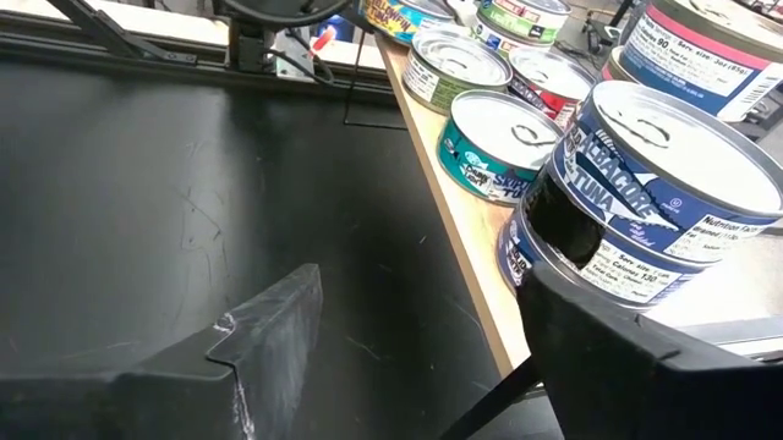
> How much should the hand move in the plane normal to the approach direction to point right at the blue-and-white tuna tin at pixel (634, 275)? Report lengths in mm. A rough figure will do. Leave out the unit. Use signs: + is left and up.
(-89, -23)
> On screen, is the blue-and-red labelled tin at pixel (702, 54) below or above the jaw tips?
above
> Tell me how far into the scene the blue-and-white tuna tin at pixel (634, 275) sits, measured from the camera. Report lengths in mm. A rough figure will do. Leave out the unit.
161
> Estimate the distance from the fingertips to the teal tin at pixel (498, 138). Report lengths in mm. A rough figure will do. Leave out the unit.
168
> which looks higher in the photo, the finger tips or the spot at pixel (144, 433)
the finger tips
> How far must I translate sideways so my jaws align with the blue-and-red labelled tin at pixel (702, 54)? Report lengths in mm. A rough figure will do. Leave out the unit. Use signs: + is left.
-150
